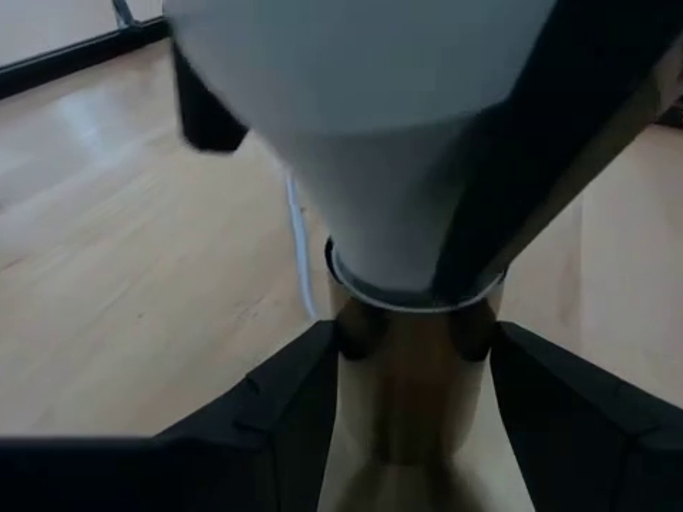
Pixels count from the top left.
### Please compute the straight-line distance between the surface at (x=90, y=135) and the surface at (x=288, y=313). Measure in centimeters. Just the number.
24.7

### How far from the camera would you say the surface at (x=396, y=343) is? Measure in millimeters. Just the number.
91

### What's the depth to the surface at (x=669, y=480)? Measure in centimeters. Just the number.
4.8

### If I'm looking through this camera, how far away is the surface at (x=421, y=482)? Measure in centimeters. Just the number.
13.3

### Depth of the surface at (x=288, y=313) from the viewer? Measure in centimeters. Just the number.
19.2

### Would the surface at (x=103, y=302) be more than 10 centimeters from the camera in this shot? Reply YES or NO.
YES

